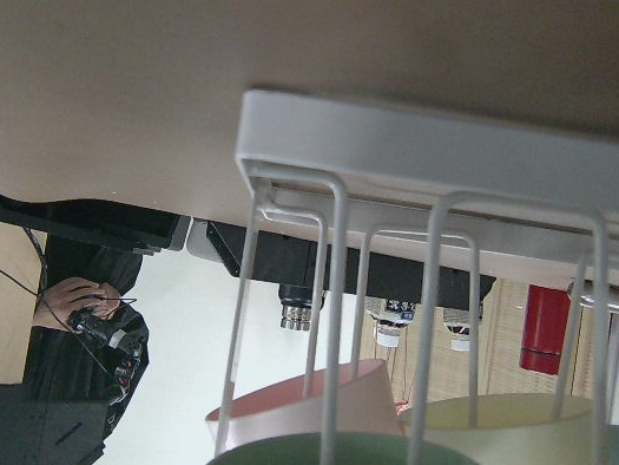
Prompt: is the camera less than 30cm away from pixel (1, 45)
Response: yes

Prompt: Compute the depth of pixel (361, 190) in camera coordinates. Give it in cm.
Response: I'd say 22.3cm.

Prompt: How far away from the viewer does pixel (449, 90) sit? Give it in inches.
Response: 4.1in, roughly.

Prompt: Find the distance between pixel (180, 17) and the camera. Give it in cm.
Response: The camera is 8.9cm from pixel (180, 17).

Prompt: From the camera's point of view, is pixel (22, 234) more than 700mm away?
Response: yes

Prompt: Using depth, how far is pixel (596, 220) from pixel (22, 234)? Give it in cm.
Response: Around 98.8cm.

